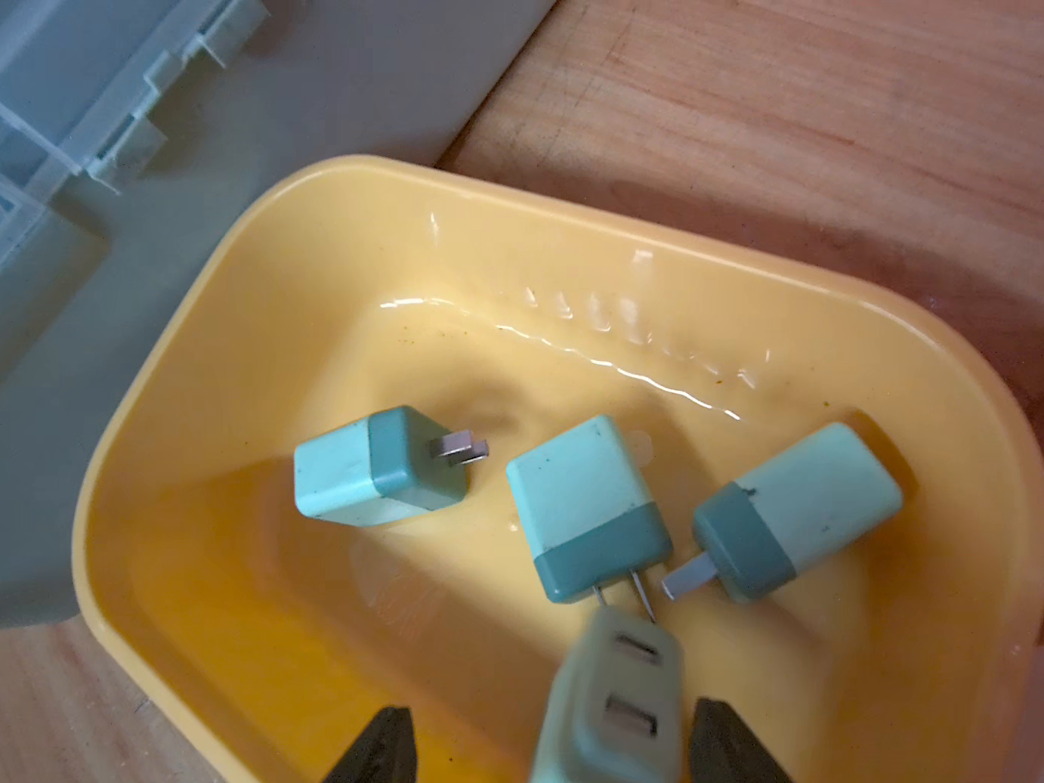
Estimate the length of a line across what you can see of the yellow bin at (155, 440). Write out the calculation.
Real size ≈ 24.6 cm
Edges: (98, 453), (1020, 694)
Apparent size = √((1020 - 98)² + (694 - 453)²) = 953 px
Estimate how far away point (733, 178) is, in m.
0.206
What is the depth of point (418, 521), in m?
0.201
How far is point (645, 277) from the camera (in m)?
0.149
